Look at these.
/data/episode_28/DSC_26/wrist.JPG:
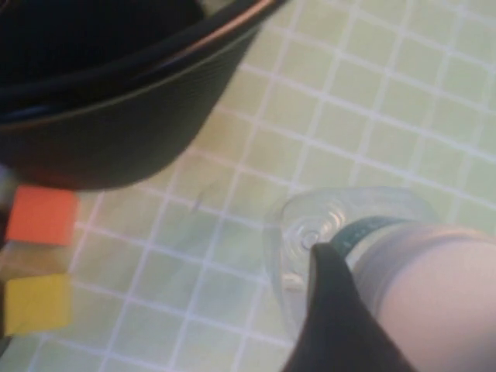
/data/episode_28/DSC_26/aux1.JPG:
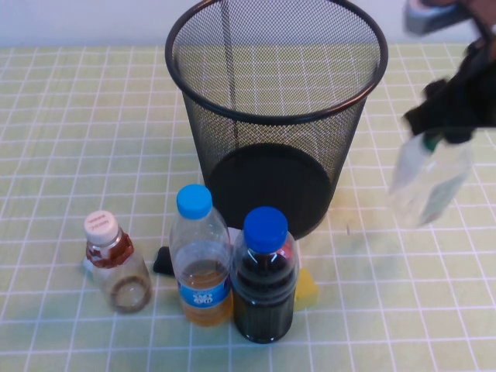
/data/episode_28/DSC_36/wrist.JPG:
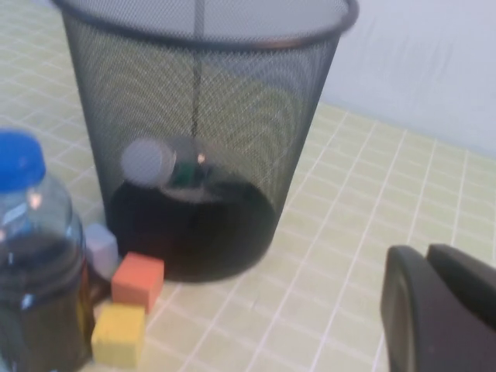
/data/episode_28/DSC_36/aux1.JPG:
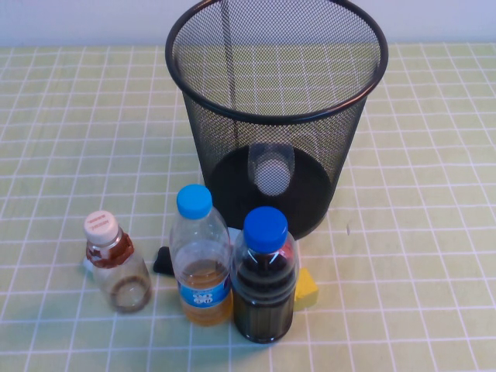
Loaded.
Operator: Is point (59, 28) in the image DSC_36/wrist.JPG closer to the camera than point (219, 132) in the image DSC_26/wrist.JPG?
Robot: no
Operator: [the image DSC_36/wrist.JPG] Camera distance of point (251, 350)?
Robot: 432 millimeters
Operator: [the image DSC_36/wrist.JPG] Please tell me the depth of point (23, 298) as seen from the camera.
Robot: 306 millimeters
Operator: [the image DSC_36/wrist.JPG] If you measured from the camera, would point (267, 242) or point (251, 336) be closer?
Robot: point (251, 336)
